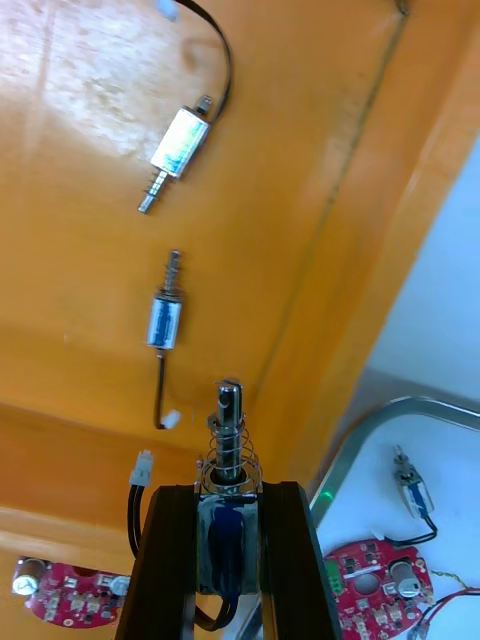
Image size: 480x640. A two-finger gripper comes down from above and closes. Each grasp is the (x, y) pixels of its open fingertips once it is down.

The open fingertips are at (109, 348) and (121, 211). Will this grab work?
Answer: No

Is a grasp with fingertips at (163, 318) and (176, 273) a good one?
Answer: No

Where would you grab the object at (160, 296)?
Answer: [[136, 289], [203, 302]]

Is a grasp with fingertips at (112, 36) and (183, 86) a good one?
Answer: No

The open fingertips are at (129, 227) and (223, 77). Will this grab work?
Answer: Yes

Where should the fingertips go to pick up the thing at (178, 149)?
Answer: [[142, 134], [206, 179]]

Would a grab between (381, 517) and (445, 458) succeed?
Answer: Yes

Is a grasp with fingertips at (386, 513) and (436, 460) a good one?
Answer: Yes

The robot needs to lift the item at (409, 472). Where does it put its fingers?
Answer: [[382, 493], [436, 473]]

